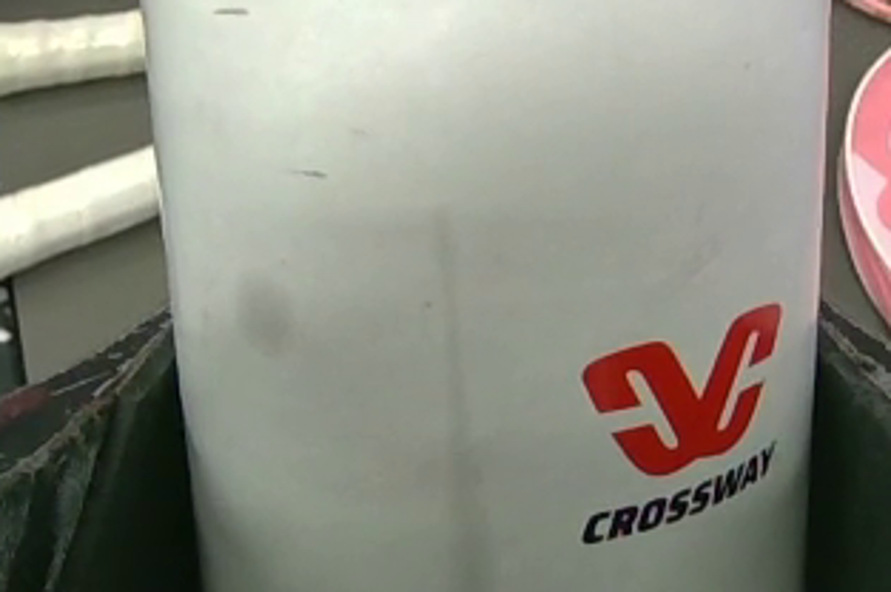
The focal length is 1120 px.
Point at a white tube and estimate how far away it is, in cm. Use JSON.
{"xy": [471, 166], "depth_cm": 7.7}
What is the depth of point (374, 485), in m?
0.09
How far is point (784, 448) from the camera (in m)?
0.10
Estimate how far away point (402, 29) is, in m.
0.07
